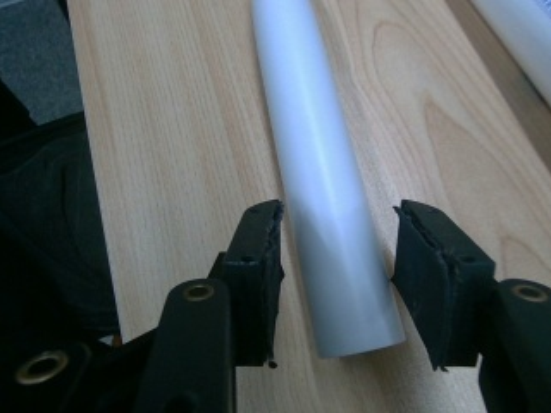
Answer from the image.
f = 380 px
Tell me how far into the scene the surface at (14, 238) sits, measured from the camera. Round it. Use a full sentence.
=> From the viewpoint of this photo, the surface at (14, 238) is 9 in away.
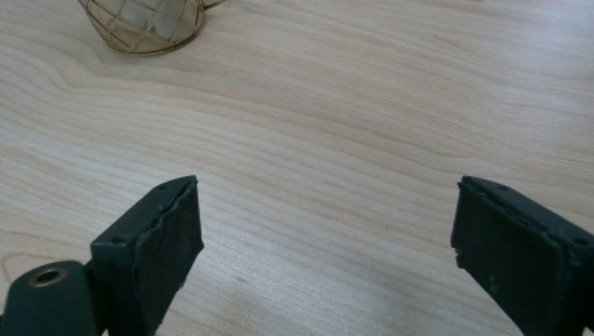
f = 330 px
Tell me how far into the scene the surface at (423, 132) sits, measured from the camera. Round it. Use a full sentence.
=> From the viewpoint of this photo, the surface at (423, 132) is 7 in away.
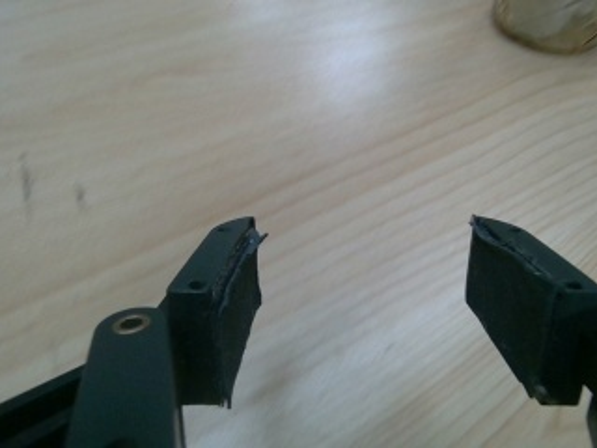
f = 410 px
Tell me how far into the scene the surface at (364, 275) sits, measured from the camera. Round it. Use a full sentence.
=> From the viewpoint of this photo, the surface at (364, 275) is 6 in away.
